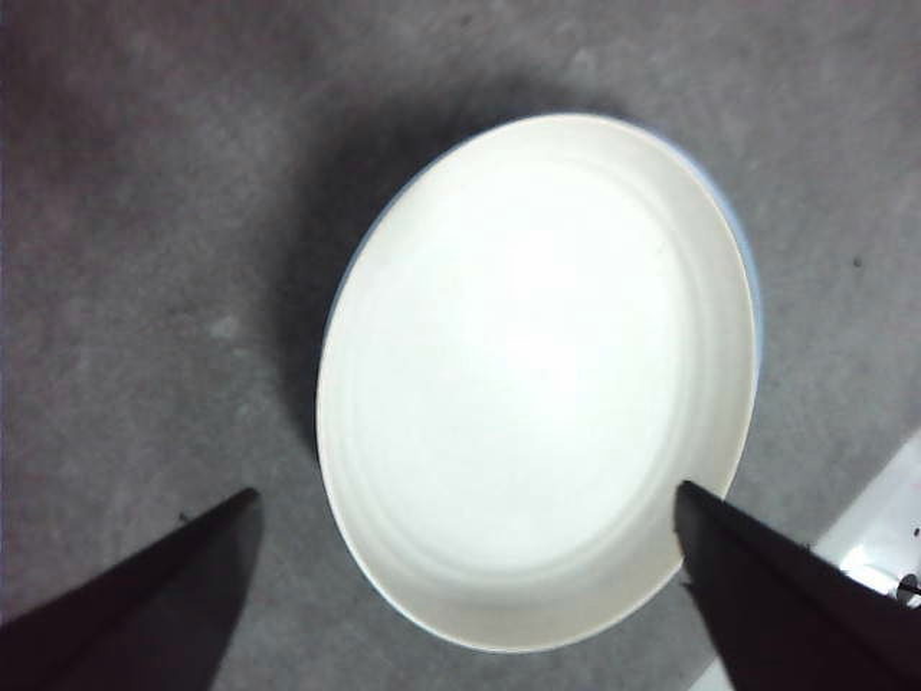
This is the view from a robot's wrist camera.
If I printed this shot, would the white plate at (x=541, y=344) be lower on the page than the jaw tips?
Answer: No.
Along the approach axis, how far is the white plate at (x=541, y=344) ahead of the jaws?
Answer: Still 6.0 in.
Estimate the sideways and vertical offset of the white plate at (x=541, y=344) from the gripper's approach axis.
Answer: Go 1.1 in right and 1.0 in down.
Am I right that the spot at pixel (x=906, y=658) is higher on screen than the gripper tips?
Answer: No.
